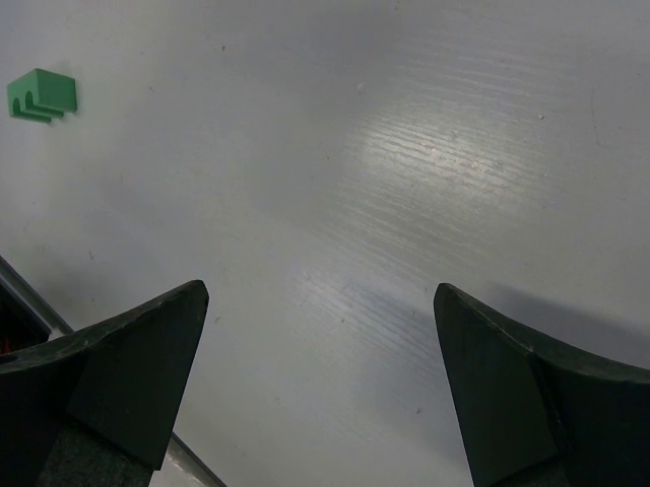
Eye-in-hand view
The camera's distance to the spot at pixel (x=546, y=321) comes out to 7 in.
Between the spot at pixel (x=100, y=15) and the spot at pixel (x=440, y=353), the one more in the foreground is the spot at pixel (x=440, y=353).
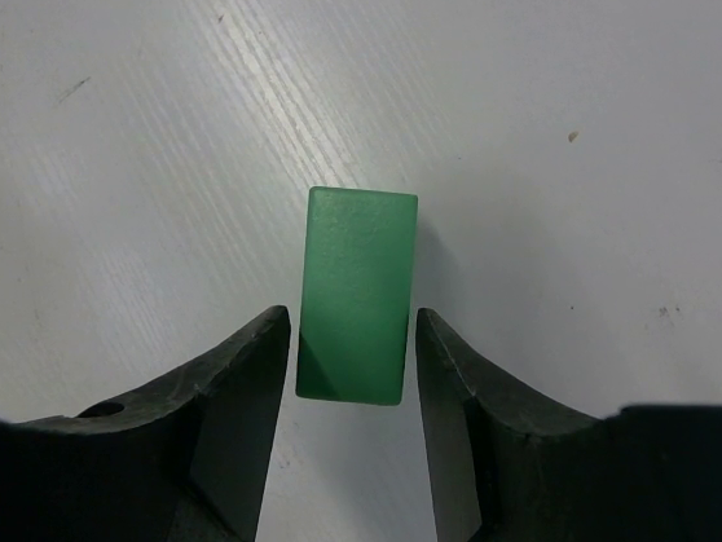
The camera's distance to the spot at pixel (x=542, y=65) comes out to 8 in.
